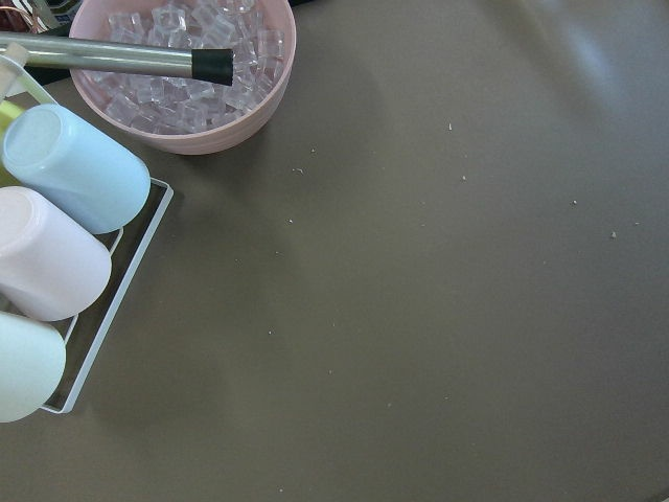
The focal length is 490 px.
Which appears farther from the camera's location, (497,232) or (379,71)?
(379,71)

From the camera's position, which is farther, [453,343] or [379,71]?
[379,71]

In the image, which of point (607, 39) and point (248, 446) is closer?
point (248, 446)

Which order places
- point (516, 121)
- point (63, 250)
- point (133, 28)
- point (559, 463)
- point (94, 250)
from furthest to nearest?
1. point (516, 121)
2. point (133, 28)
3. point (559, 463)
4. point (94, 250)
5. point (63, 250)

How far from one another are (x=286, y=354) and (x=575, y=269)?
11.36 inches

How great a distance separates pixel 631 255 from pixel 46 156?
0.51 meters

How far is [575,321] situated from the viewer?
18.00 inches

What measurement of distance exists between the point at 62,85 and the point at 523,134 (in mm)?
492

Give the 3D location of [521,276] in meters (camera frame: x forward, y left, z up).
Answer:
(0.469, -0.179, -0.022)

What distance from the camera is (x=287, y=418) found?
1.412 ft

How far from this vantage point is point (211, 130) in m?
0.42

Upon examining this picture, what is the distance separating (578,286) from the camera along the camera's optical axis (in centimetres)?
46.7

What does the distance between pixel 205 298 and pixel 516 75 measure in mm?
404

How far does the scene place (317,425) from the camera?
1.409 feet

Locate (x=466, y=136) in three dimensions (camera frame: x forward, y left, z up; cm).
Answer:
(50.8, -13.8, 12.3)

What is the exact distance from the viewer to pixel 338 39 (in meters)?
0.54

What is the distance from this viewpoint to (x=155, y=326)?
0.45m

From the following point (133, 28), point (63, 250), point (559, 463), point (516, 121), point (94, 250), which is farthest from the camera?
point (516, 121)

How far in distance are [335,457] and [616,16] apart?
1.861 feet

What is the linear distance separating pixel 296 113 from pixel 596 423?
0.41 metres

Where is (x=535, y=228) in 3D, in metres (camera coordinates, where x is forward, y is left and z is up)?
(0.482, -0.199, 0.025)

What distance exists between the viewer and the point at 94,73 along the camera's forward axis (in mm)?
439

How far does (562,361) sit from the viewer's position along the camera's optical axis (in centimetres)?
44.7
